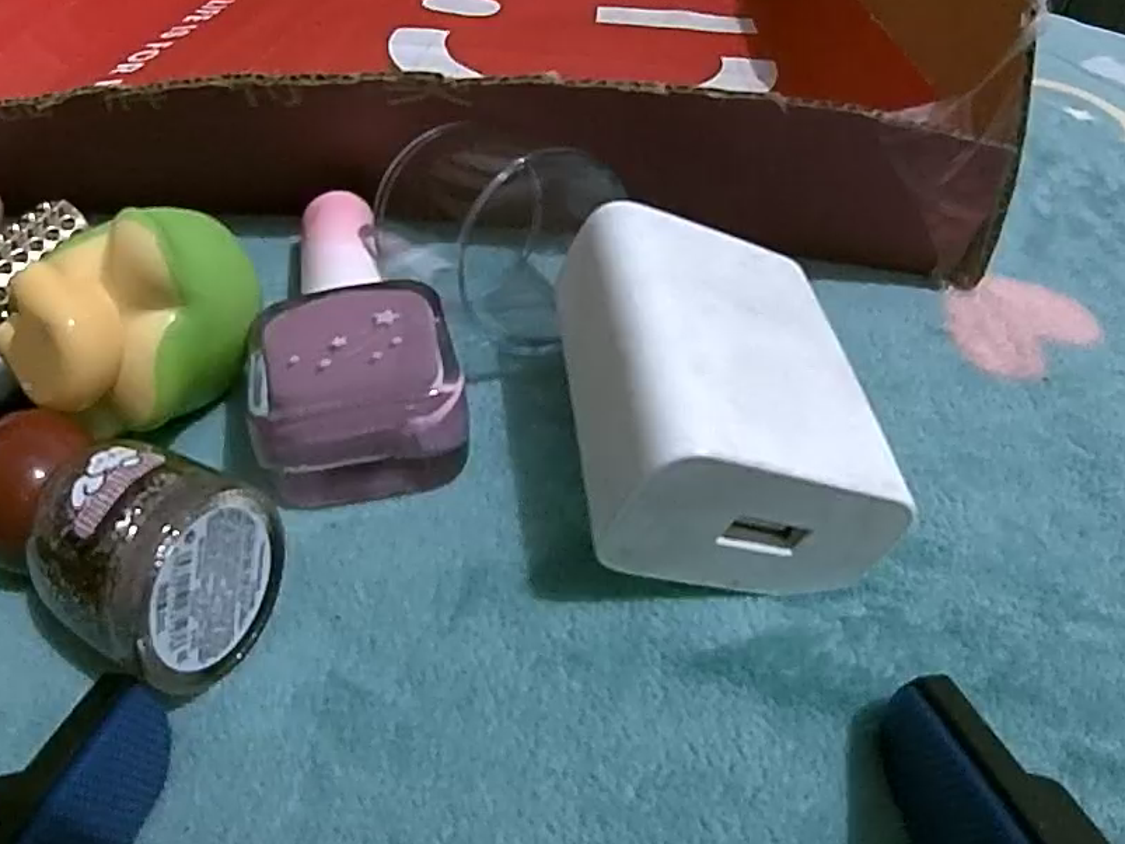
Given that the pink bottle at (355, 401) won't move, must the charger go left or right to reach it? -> left
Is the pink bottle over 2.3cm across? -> Yes.
